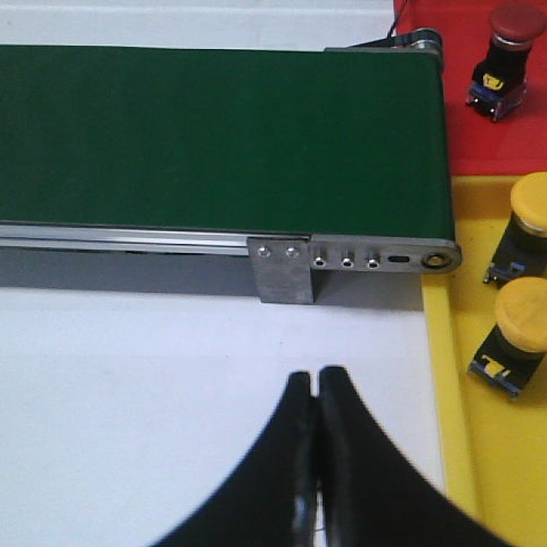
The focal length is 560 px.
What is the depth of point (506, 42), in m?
0.377
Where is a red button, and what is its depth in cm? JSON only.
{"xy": [517, 22], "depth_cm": 37.4}
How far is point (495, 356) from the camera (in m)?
0.290
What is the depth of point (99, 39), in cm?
50.2
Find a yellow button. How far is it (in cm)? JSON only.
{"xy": [538, 319], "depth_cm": 25.9}
